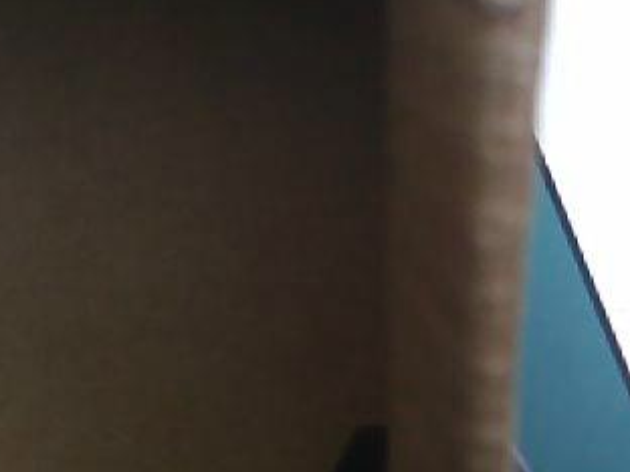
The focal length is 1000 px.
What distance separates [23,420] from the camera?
17.3cm

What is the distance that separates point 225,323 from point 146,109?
0.04m

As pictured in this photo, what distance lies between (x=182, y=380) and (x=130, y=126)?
0.140ft

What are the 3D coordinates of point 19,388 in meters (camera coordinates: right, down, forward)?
(-0.049, 0.025, 0.172)

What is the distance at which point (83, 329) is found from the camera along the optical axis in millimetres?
170

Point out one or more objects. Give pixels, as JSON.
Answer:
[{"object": "tray wall", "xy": [461, 202]}]

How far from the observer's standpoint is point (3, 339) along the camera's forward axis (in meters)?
0.17

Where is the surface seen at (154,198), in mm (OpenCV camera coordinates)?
(-26, -6, 166)

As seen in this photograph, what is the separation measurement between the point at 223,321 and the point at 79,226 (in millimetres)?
28

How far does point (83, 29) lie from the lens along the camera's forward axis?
16.4cm

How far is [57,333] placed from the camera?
170 millimetres

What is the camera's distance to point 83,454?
0.565 ft

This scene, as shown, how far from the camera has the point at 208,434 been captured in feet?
0.56

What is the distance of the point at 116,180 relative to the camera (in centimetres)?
16.7

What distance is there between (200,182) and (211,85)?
16 mm
